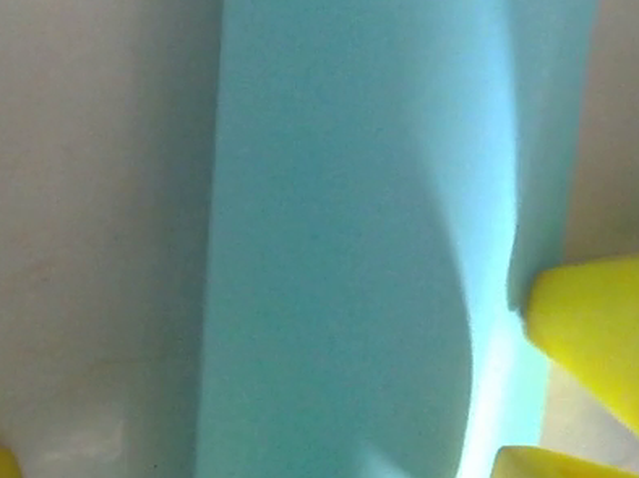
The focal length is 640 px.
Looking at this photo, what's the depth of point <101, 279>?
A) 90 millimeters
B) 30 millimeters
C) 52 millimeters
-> A
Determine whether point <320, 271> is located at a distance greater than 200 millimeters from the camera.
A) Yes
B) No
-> B
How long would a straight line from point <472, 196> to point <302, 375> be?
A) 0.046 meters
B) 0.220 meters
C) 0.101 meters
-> A
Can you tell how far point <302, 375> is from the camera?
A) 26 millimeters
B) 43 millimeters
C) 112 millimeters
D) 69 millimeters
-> C
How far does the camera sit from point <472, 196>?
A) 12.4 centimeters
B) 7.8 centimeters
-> A
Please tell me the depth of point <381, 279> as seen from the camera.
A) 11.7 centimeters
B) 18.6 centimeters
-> A
